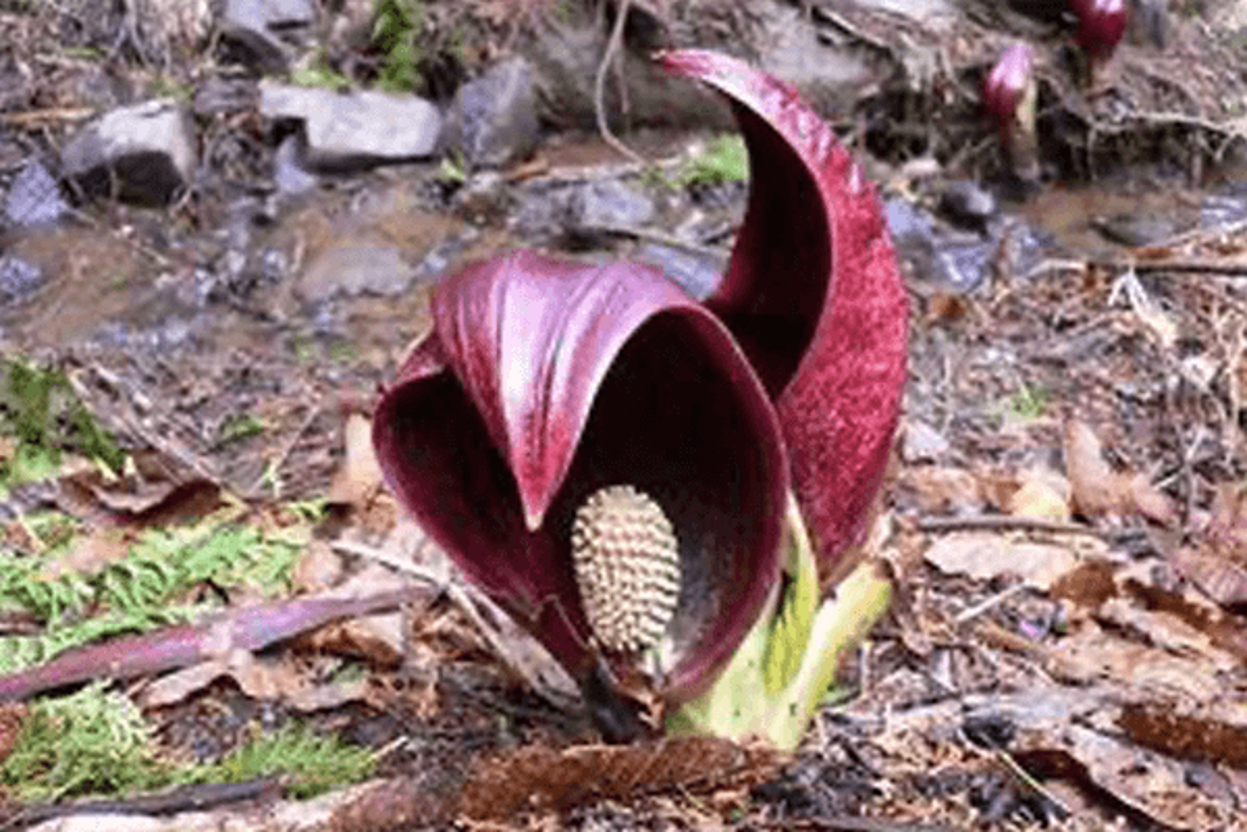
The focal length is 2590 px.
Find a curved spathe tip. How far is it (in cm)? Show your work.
Location: (813, 296)
Endpoints: (759, 71), (859, 537)
Apparent size = √((859 − 759)² + (537 − 71)²) = 477 px
Real size ≈ 11.3 cm
Depth = focal length × real size / apparent size = 2590 × 11.3 / 477 = 61.4 cm
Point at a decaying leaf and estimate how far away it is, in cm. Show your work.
Location: (614, 774)
Endpoints: (464, 791), (780, 758)
Apparent size = √((780 − 464)² + (791 − 758)²) = 318 px
Real size ≈ 7.3 cm
Depth = focal length × real size / apparent size = 2590 × 7.3 / 318 = 59.5 cm
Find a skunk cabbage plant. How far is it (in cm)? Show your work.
Location: (674, 439)
Endpoints: (587, 702), (799, 102)
Apparent size = √((799 − 587)² + (702 − 102)²) = 636 px
Real size ≈ 14.9 cm
Depth = focal length × real size / apparent size = 2590 × 14.9 / 636 = 60.7 cm
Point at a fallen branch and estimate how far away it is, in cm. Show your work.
Location: (1009, 525)
Endpoints: (919, 521), (1119, 533)
Apparent size = √((1119 − 919)² + (533 − 521)²) = 200 px
Real size ≈ 6.4 cm
Depth = focal length × real size / apparent size = 2590 × 6.4 / 200 = 82.9 cm
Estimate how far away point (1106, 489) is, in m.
0.919
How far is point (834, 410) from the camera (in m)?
0.614
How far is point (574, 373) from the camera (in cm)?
54.0
